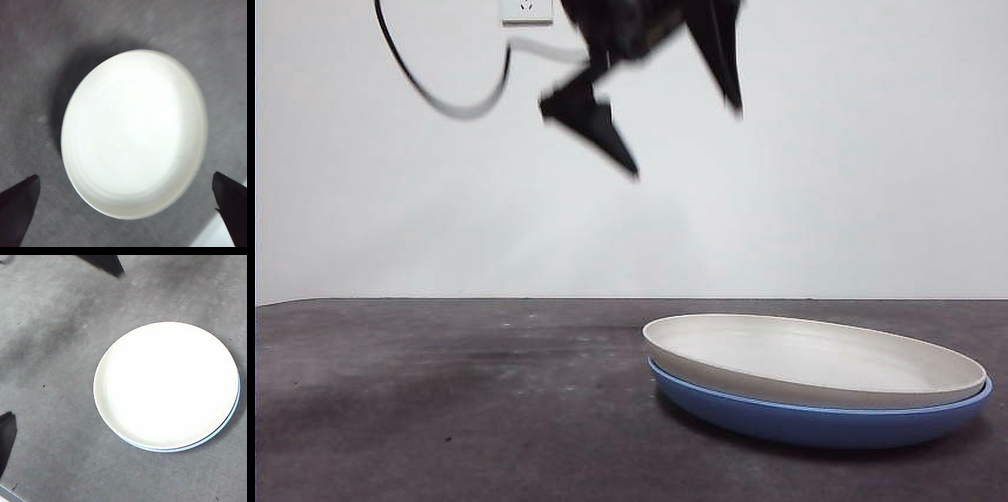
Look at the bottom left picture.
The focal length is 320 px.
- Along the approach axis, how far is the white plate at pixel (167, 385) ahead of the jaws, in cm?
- 31.0 cm or so.
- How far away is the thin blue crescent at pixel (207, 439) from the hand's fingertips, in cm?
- The fingertips are 29.3 cm from the thin blue crescent at pixel (207, 439).
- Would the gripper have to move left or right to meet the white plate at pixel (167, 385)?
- Right, no doubt.
